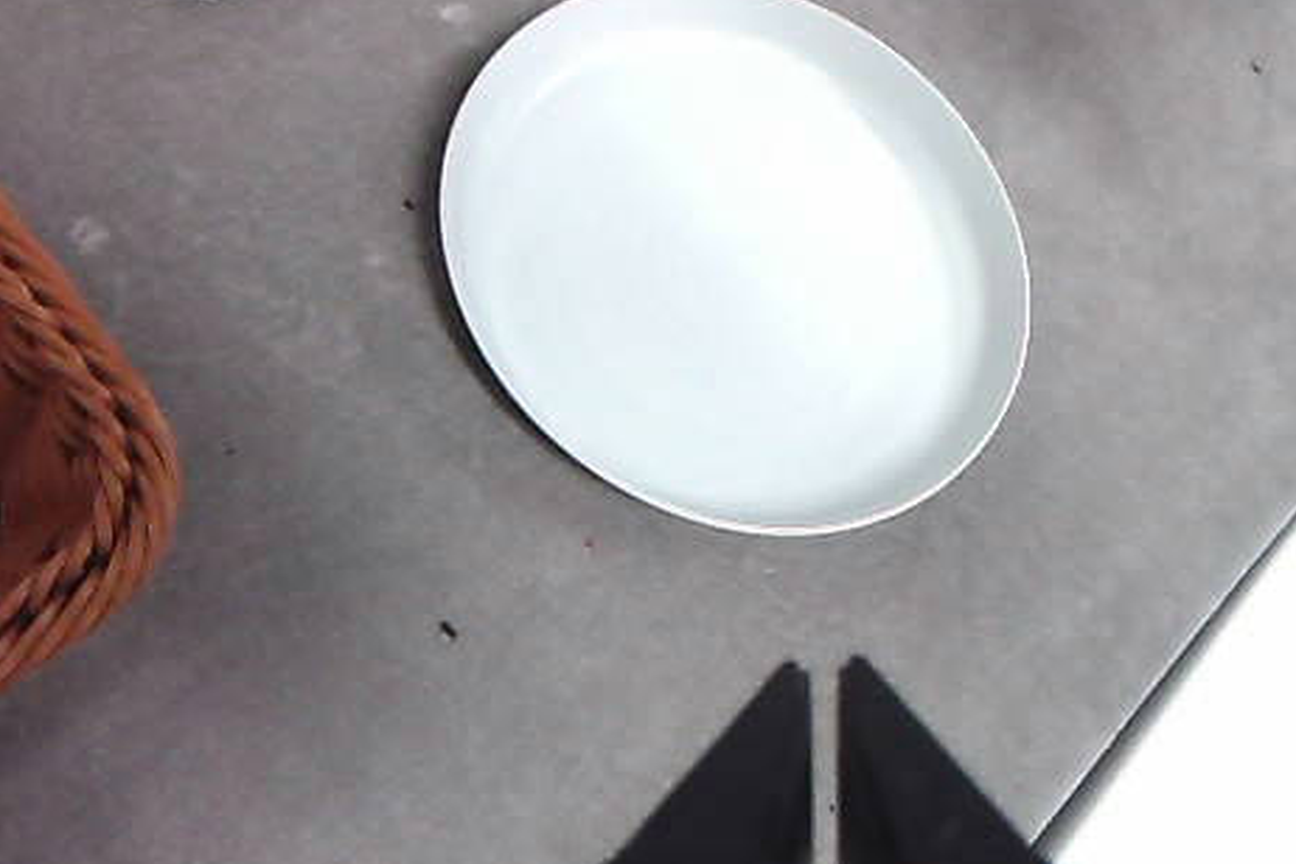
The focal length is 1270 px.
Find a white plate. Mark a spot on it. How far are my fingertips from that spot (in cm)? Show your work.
Where the fingertips would meet: at (836, 697), depth ≈ 12.3 cm
White plate: at (733, 248), depth ≈ 39.9 cm
Forward = object depth - fingertip depth = 39.9 - 12.3 = 27.6 cm
Right of the fingertips ≈ -3.0 cm
Down from the fingertips ≈ -7.5 cm
Straight-line distance = √(forward² + right² + down²) = √(27.6² + (-3.0)² + (-7.5)²) = 28.8 cm
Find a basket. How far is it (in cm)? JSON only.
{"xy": [40, 444], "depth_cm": 26.4}
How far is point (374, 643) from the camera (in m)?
0.320
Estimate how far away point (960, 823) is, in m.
0.089
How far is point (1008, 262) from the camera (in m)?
0.425
